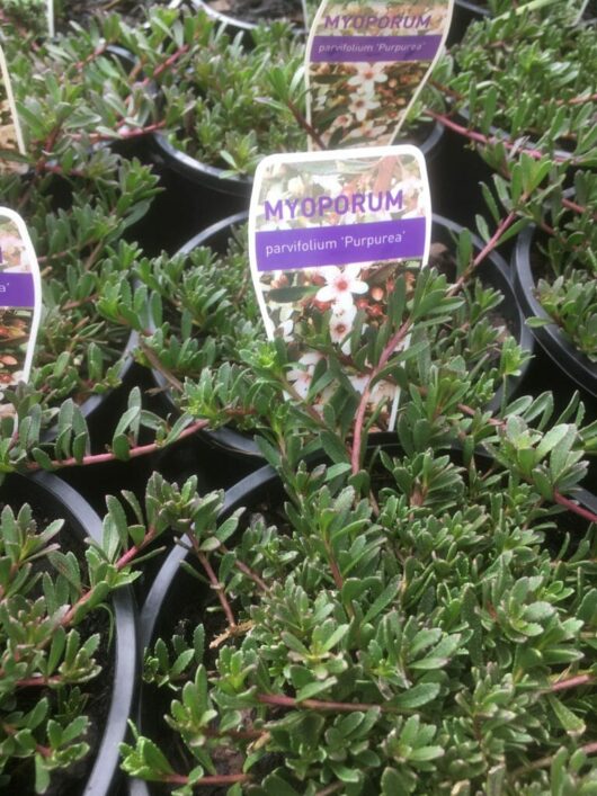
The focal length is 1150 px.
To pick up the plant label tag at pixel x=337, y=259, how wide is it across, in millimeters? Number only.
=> 59
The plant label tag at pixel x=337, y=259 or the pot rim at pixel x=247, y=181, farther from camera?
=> pot rim
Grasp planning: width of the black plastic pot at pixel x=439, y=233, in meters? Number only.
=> 0.13
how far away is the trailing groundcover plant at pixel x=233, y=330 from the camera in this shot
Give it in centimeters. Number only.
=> 44
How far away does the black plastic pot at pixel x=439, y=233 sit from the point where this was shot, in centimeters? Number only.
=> 51
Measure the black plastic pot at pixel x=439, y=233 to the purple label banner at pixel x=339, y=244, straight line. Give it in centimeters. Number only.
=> 13
